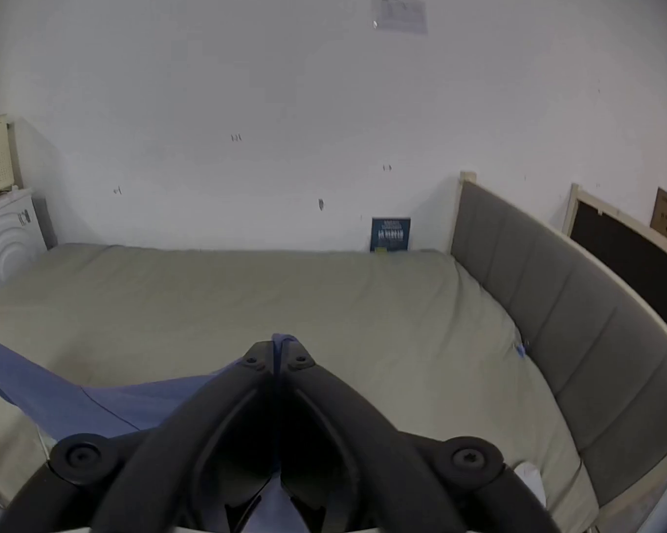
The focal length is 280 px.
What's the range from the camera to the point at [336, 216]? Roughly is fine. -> I'd say 117 centimeters.
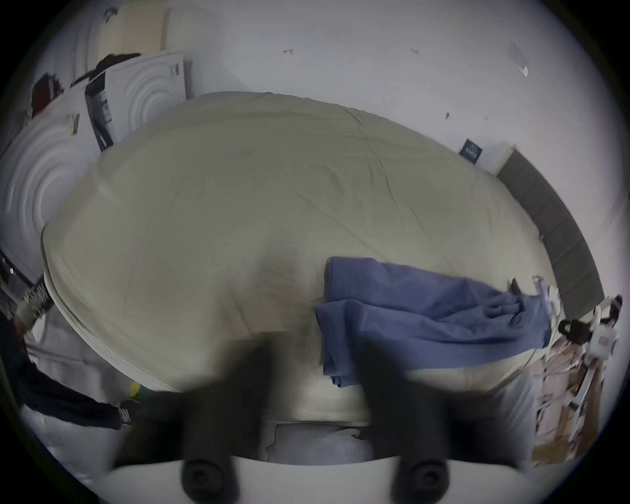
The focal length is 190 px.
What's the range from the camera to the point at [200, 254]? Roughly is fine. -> I'd say 20 centimeters.
